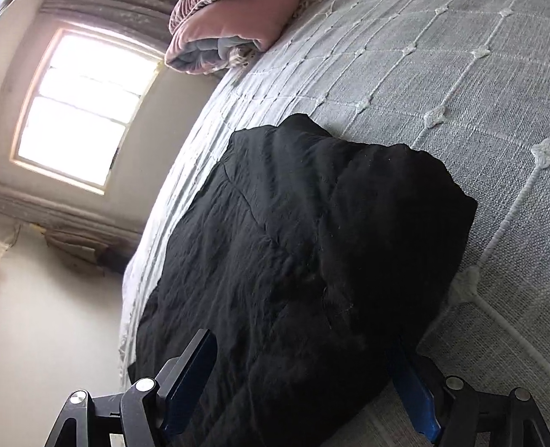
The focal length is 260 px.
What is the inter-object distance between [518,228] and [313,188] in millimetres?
84

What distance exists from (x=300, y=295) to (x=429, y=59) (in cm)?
18.5

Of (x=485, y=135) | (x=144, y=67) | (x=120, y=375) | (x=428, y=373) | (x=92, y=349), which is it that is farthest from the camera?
(x=144, y=67)

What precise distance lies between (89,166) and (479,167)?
2.678 m

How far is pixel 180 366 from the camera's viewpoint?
0.260 ft

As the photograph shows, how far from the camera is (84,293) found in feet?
5.686

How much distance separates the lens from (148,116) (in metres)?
1.933

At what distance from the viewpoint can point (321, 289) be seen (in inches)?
3.51

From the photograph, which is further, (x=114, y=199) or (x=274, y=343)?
(x=114, y=199)

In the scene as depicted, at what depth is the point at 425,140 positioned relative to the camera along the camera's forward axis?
0.121m

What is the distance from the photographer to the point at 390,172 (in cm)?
7.0

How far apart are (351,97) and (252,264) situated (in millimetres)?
164

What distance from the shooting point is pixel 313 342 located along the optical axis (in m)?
0.084

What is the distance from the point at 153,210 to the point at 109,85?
1.558 meters

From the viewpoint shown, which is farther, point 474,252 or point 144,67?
point 144,67

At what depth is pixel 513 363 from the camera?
5.1 cm

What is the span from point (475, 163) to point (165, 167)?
2.368 meters

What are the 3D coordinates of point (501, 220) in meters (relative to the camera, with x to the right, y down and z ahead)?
(0.089, -0.005, 0.075)

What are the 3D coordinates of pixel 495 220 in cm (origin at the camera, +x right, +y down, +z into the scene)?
(8.8, -0.5, 7.8)

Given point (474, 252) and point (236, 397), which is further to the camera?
point (236, 397)

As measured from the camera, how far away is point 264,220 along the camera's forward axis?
0.127 metres

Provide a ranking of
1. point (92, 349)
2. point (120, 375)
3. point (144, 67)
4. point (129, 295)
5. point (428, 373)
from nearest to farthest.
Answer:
point (428, 373) → point (120, 375) → point (129, 295) → point (92, 349) → point (144, 67)

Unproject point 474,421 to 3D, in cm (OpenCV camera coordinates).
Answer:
(5.3, 5.0, 3.8)
